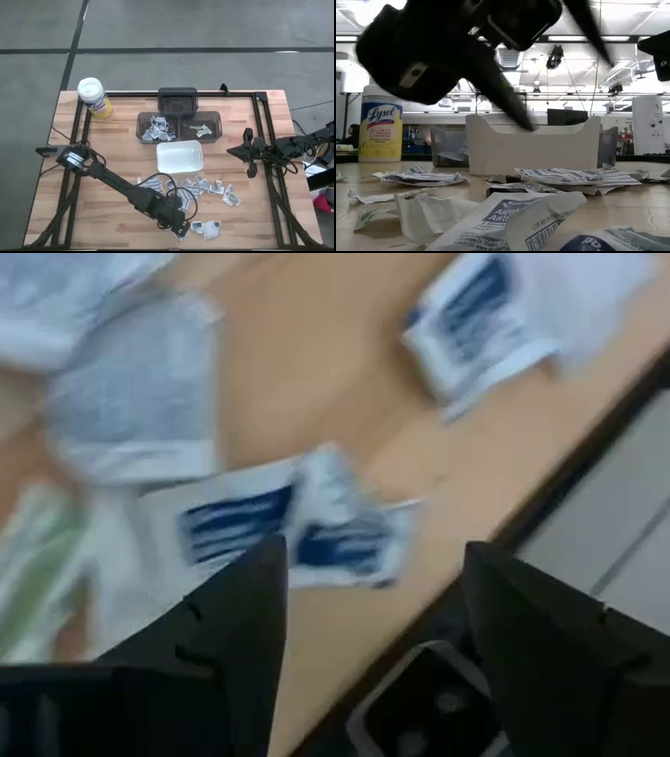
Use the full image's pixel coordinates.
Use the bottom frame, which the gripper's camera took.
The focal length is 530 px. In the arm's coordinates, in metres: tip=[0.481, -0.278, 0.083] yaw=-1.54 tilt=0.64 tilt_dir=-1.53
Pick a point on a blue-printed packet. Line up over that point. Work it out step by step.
Blue-printed packet: pixel (274, 517)
Going straight down, the gripper lands at: (274, 496)
Gap right in the picture ≈ 0.000 m
Gap up in the picture ≈ -0.006 m
Picture right, in the arm's axes = (cos(yaw), sin(yaw)) = (cos(-1.54), sin(-1.54)) = (0.031, -1.000)
Picture up, in the arm's axes = (-sin(yaw), cos(yaw)) = (1.000, 0.031)
Move = gap right × picture right + gap up × picture up = 0.000 × (0.031, -1.000) + (-0.006) × (1.000, 0.031) = (-0.006, 0.000) m
New position = tip + move = (0.481, -0.278) + (-0.006, 0.000) = (0.475, -0.278) m
Length of the move = √((-0.006)² + 0.000²) = 0.006 m
Already lined up (within 0.02 m)? 0.006 < 0.02, so yes
